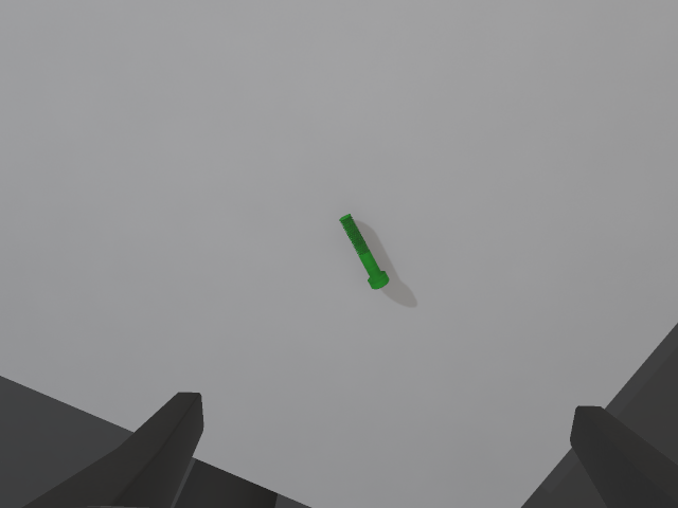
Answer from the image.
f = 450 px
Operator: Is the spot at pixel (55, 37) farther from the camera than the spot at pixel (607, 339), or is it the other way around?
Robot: the spot at pixel (607, 339)
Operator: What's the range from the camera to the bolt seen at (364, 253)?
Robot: 202 mm
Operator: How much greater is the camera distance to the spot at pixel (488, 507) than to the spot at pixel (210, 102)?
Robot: 62 mm
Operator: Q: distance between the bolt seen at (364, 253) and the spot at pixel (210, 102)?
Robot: 93 mm
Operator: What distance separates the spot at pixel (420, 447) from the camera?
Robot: 243 mm
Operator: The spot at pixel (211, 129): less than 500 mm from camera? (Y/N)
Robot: Y
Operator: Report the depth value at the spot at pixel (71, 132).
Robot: 198 mm
